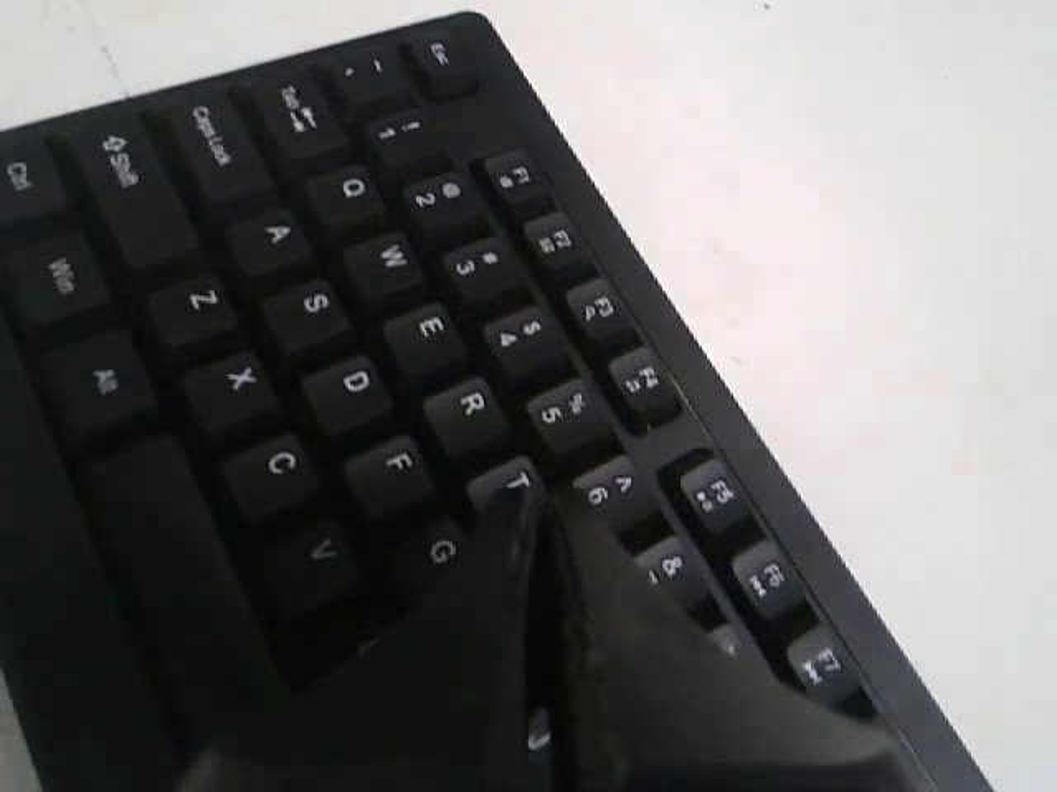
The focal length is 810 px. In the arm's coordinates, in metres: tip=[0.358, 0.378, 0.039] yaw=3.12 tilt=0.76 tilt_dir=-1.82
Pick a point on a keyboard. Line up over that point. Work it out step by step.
Keyboard: pixel (324, 296)
Where the gripper would land: (493, 609)
Error right in the picture ≈ -0.036 m
Error up in the picture ≈ 0.059 m
Picture right, in the arm's axes = (cos(yaw), sin(yaw)) = (cos(3.12), sin(3.12)) = (-1.000, 0.022)
Picture up, in the arm's axes = (-sin(yaw), cos(yaw)) = (-0.022, -1.000)
Move = error right × picture right + error up × picture up = -0.036 × (-1.000, 0.022) + 0.059 × (-0.022, -1.000) = (0.035, -0.060) m
Target = tip + move = (0.358, 0.378) + (0.035, -0.060) = (0.393, 0.318) m
Length of the move = √(0.035² + (-0.060)²) = 0.069 m
Lined up to begin with (within 0.02 m)? 0.069 ≥ 0.02, so no
